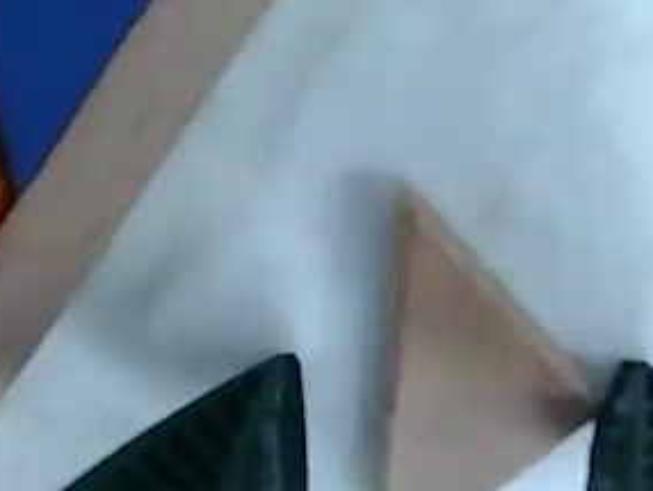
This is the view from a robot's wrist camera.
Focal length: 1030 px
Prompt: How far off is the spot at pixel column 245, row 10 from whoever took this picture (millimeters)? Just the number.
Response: 96

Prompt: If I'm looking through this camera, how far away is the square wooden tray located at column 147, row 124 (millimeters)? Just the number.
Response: 100

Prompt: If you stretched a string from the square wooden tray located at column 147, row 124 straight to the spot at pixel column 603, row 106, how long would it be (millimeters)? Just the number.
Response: 46

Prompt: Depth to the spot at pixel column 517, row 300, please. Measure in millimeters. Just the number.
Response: 114

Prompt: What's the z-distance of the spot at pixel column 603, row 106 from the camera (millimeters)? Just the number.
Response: 105

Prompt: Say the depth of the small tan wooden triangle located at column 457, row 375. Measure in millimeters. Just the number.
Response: 114

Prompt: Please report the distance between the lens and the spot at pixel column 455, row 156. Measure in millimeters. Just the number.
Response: 108

